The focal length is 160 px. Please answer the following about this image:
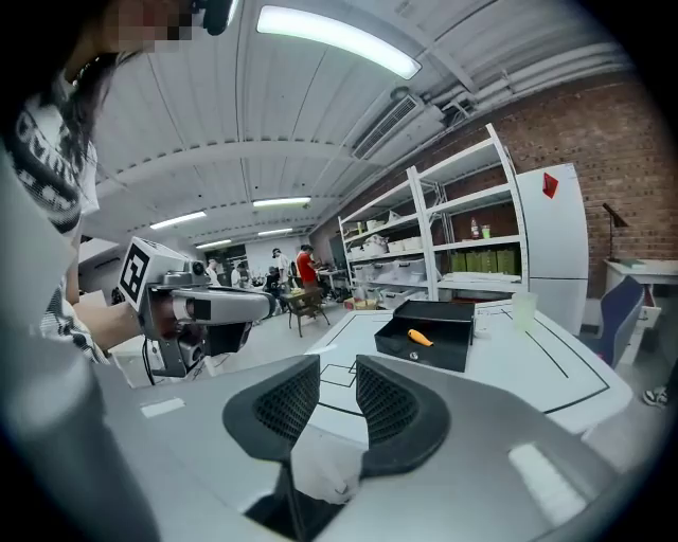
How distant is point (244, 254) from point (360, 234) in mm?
4592

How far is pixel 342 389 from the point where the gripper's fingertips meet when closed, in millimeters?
296

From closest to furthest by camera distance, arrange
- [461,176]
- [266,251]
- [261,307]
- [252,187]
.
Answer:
[261,307] < [461,176] < [252,187] < [266,251]

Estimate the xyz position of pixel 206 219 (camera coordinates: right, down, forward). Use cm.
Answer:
(-356.9, -146.3, 348.4)

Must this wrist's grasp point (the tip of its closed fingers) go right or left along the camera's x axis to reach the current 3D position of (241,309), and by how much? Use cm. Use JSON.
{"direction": "left", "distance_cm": 8.7}

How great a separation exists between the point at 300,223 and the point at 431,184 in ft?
14.61

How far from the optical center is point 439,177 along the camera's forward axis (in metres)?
1.61

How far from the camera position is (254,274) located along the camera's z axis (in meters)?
5.36

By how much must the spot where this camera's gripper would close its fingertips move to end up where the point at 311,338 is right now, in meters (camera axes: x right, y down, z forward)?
(-0.393, 0.926, 2.210)

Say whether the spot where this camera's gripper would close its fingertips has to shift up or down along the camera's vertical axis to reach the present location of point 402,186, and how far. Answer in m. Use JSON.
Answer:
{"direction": "up", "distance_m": 1.162}

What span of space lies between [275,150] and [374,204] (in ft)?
5.54

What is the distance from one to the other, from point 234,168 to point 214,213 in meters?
1.81

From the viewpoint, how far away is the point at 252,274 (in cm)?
534.6

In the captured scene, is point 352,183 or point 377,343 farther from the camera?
point 352,183

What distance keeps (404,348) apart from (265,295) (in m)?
0.36

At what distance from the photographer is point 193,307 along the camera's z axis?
122 millimetres

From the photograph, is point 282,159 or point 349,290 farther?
point 349,290

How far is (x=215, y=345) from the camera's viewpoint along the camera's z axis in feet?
0.52

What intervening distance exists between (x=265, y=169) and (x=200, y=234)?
12.648ft

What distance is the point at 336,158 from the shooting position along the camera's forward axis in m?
2.26

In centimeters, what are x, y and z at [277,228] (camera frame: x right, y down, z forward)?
(-212.2, -158.1, 523.6)

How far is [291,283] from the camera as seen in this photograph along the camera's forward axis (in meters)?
3.77

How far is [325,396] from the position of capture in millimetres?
300

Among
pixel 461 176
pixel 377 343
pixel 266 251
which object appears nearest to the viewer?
pixel 377 343

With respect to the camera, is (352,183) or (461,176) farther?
(352,183)

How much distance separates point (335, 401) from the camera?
11.10 inches

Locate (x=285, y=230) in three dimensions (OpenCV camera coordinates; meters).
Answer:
(-1.848, -1.523, 5.347)
